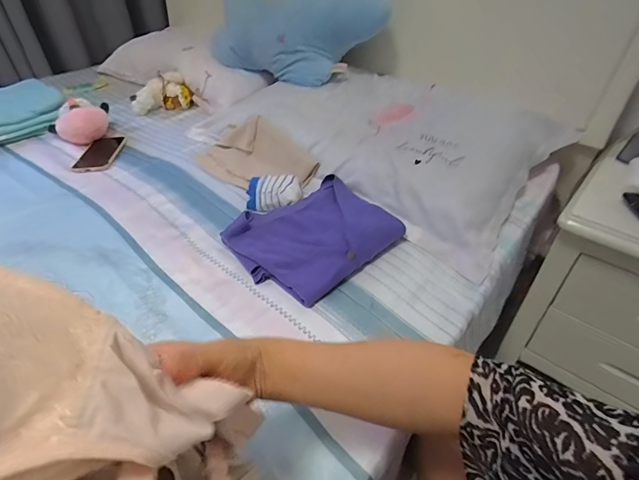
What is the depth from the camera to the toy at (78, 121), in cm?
92.2
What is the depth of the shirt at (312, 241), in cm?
62.8
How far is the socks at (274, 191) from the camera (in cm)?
72.5
